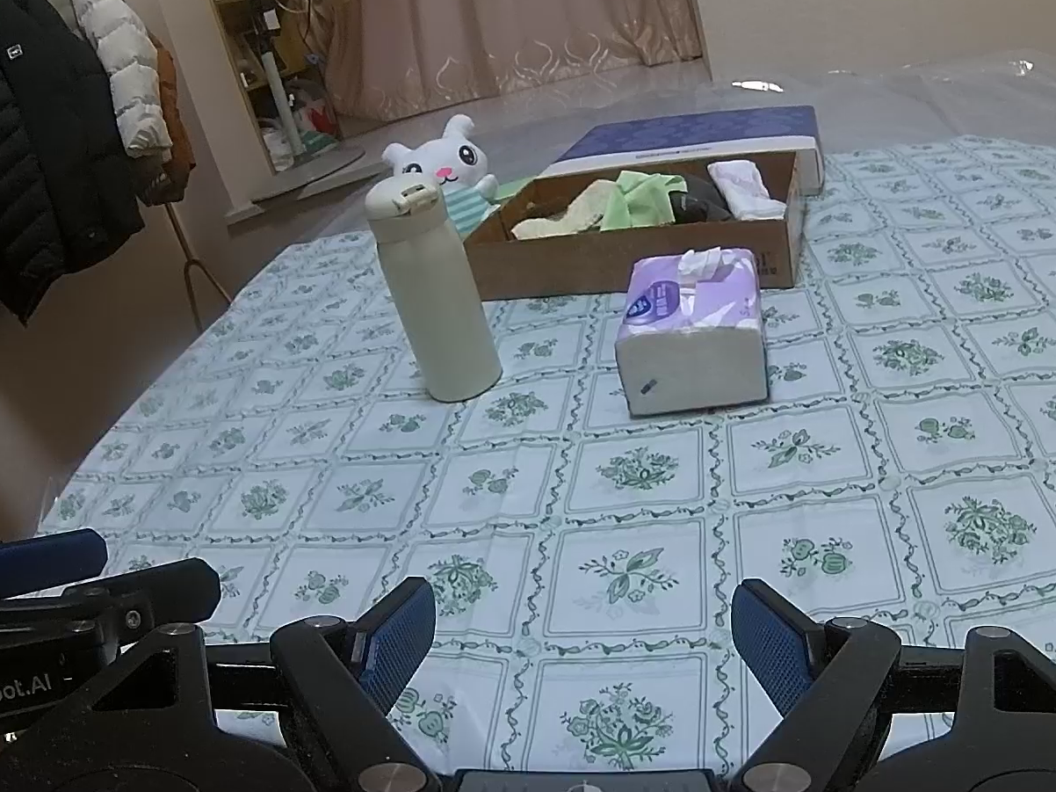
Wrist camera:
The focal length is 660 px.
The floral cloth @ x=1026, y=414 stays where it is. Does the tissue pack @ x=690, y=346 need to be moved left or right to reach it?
right
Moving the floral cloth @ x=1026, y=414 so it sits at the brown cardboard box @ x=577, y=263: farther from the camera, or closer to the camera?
farther
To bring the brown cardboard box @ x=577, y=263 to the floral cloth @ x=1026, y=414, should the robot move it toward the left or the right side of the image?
right
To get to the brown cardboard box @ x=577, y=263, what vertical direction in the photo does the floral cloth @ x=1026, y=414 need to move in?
up
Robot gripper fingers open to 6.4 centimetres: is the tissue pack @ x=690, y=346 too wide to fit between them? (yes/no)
yes
